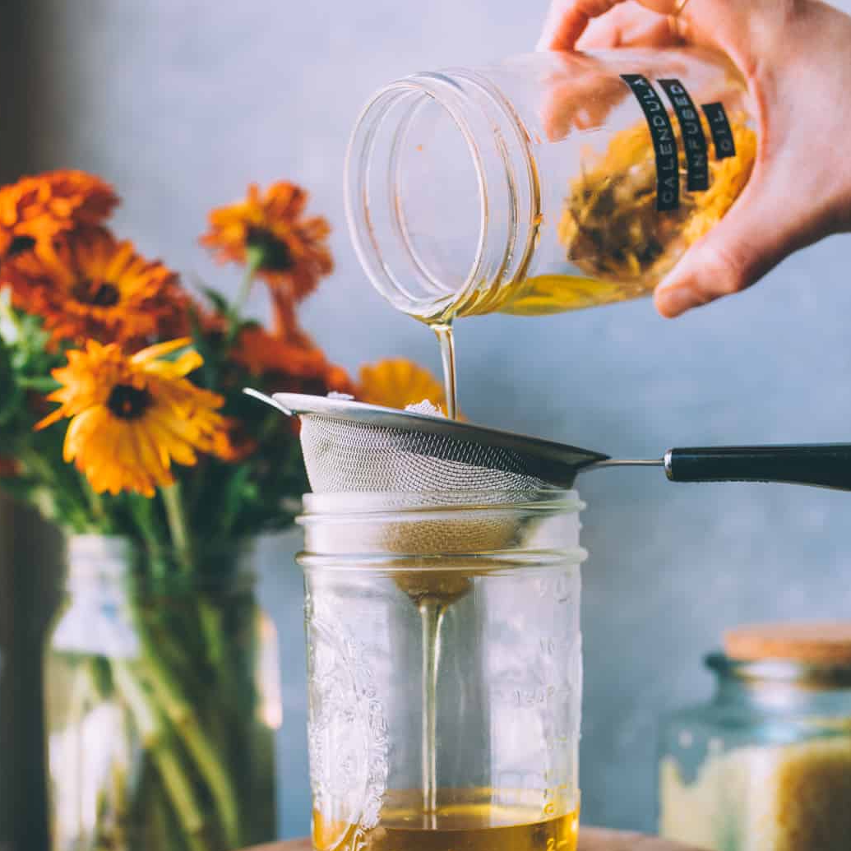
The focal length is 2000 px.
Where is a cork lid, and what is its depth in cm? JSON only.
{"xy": [834, 642], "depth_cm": 72.0}
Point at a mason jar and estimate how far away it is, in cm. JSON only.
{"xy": [442, 700], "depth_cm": 63.5}
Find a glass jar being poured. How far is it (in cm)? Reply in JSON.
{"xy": [545, 182], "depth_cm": 62.9}
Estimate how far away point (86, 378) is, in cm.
65.1
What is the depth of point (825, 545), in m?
0.826
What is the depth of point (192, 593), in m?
0.758
